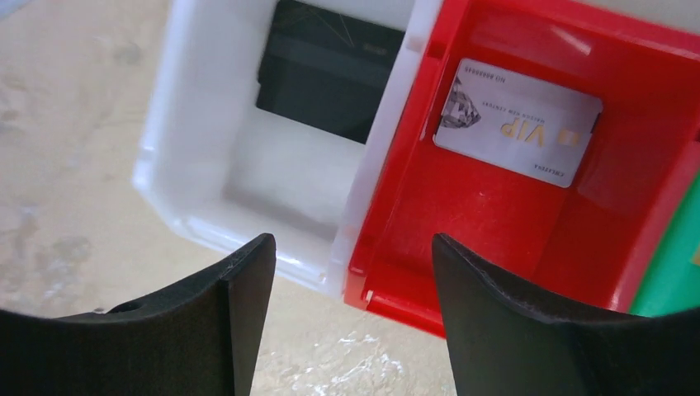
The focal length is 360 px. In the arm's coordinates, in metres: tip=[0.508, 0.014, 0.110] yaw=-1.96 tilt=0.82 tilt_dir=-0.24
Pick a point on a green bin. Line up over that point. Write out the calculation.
Green bin: at (672, 281)
Going straight down, the gripper lands at: (360, 232)
Gap right in the image ≈ 0.133 m
Gap up in the image ≈ -0.019 m
Image right, in the arm's axes = (cos(yaw), sin(yaw)) = (cos(-1.96), sin(-1.96)) = (-0.379, -0.925)
Image up, in the arm's axes = (-sin(yaw), cos(yaw)) = (0.925, -0.379)
Move = gap right × image right + gap up × image up = 0.133 × (-0.379, -0.925) + (-0.019) × (0.925, -0.379) = (-0.068, -0.116) m
Target = tip + move = (0.508, 0.014) + (-0.068, -0.116) = (0.440, -0.102) m
Distance to move = √((-0.068)² + (-0.116)²) = 0.134 m
Lined up to begin with (within 0.02 m)? 0.134 ≥ 0.02, so no
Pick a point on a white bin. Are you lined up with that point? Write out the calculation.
White bin: at (206, 165)
Going straight down, the gripper lands at: (360, 232)
Gap right in the image ≈ -0.102 m
Gap up in the image ≈ 0.034 m
Image right, in the arm's axes = (cos(yaw), sin(yaw)) = (cos(-1.96), sin(-1.96)) = (-0.379, -0.925)
Image up, in the arm's axes = (-sin(yaw), cos(yaw)) = (0.925, -0.379)
Move = gap right × image right + gap up × image up = -0.102 × (-0.379, -0.925) + 0.034 × (0.925, -0.379) = (0.070, 0.081) m
Target = tip + move = (0.508, 0.014) + (0.070, 0.081) = (0.578, 0.095) m
Distance to move = √(0.070² + 0.081²) = 0.107 m
Lined up (within 0.02 m)? 0.107 ≥ 0.02, so no
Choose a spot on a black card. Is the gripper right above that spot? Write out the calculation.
Black card: at (330, 69)
Going straight down, the gripper lands at: (360, 232)
Gap right in the image ≈ -0.028 m
Gap up in the image ≈ 0.093 m
Image right, in the arm's axes = (cos(yaw), sin(yaw)) = (cos(-1.96), sin(-1.96)) = (-0.379, -0.925)
Image up, in the arm's axes = (-sin(yaw), cos(yaw)) = (0.925, -0.379)
Move = gap right × image right + gap up × image up = -0.028 × (-0.379, -0.925) + 0.093 × (0.925, -0.379) = (0.097, -0.009) m
Target = tip + move = (0.508, 0.014) + (0.097, -0.009) = (0.605, 0.005) m
Distance to move = √(0.097² + (-0.009)²) = 0.097 m
Lined up (within 0.02 m)? 0.097 ≥ 0.02, so no
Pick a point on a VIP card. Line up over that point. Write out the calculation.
VIP card: at (515, 123)
Going straight down, the gripper lands at: (360, 232)
Gap right in the image ≈ 0.086 m
Gap up in the image ≈ 0.058 m
Image right, in the arm's axes = (cos(yaw), sin(yaw)) = (cos(-1.96), sin(-1.96)) = (-0.379, -0.925)
Image up, in the arm's axes = (-sin(yaw), cos(yaw)) = (0.925, -0.379)
Move = gap right × image right + gap up × image up = 0.086 × (-0.379, -0.925) + 0.058 × (0.925, -0.379) = (0.021, -0.102) m
Target = tip + move = (0.508, 0.014) + (0.021, -0.102) = (0.529, -0.088) m
Distance to move = √(0.021² + (-0.102)²) = 0.104 m
Lined up to begin with (within 0.02 m)? 0.104 ≥ 0.02, so no
